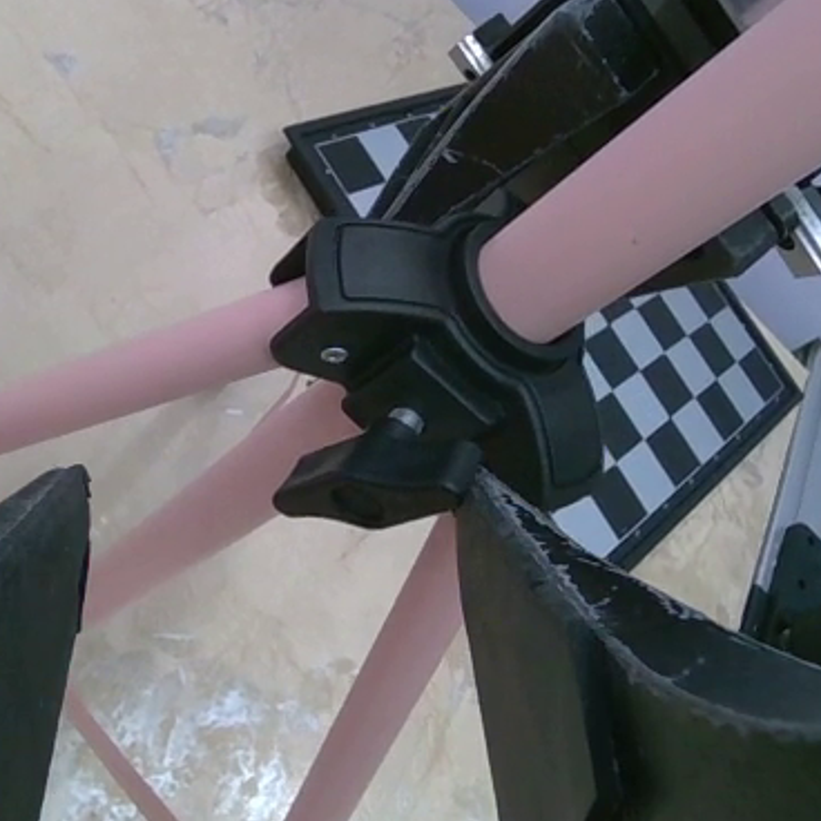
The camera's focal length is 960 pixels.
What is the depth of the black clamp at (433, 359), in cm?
15.3
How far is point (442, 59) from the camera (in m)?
0.710
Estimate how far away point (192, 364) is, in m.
0.169
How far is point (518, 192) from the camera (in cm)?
21.4
